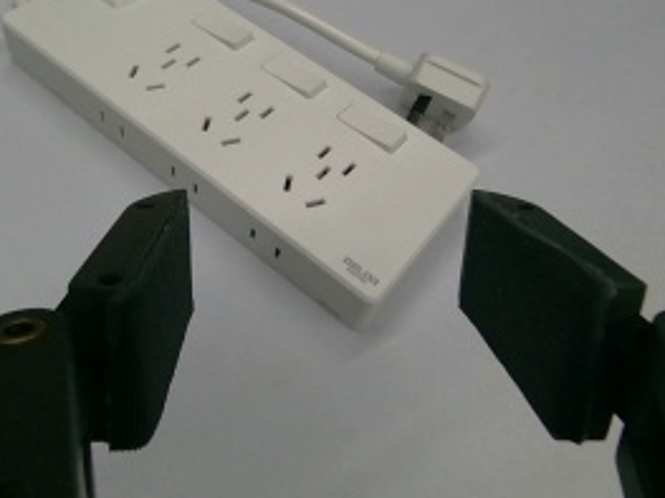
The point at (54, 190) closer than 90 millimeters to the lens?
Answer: nope
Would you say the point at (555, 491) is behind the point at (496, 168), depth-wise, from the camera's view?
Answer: nope
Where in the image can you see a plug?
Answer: (443, 82)
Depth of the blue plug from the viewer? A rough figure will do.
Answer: no blue plug visible
